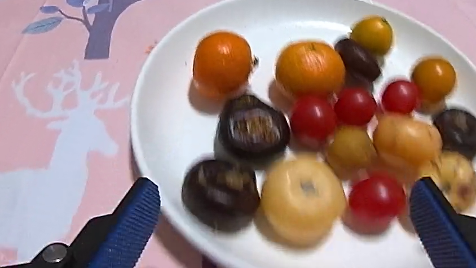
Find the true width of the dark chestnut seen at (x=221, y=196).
39 mm
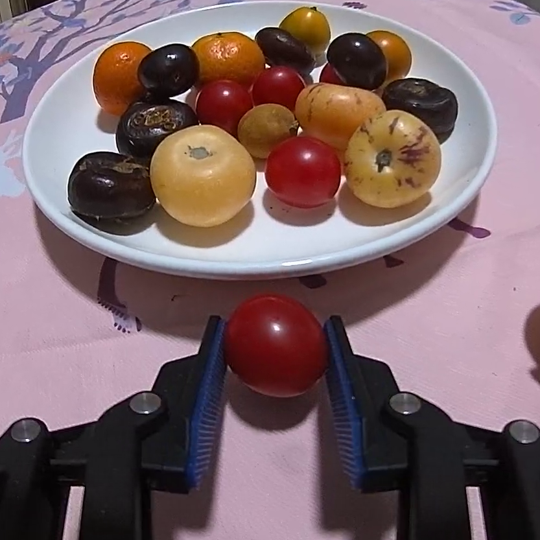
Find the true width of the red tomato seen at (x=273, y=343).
31 mm
